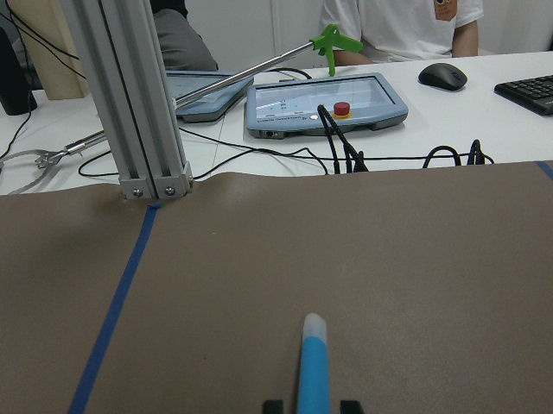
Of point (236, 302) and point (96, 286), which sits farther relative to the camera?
point (96, 286)

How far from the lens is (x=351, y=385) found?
0.241 meters

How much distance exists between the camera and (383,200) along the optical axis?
39.0 cm

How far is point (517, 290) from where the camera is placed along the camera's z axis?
0.953 feet

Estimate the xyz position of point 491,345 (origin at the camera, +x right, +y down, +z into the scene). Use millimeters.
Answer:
(138, 90, 256)

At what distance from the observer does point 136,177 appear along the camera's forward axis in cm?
40.3

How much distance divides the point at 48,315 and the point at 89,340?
0.154 feet

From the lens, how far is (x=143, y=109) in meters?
0.356

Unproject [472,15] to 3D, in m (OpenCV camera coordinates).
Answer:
(0.630, -0.613, 1.281)

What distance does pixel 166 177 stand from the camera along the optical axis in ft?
1.301

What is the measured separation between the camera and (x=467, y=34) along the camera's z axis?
1295mm

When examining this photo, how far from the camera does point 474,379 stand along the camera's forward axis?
0.783 feet

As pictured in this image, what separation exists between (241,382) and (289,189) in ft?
0.700

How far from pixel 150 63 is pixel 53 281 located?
199 millimetres

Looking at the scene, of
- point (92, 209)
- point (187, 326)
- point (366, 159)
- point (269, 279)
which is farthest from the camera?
point (366, 159)

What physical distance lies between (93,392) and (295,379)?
0.415 ft

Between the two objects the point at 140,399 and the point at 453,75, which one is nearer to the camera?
the point at 140,399

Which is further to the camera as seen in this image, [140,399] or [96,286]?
[96,286]

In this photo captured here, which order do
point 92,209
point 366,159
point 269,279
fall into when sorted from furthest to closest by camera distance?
point 366,159 > point 92,209 > point 269,279

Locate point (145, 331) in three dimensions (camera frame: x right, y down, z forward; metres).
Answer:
(-0.093, 0.090, 0.283)

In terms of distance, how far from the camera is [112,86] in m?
0.344

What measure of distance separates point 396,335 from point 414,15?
4.150ft

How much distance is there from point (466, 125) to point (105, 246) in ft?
2.154
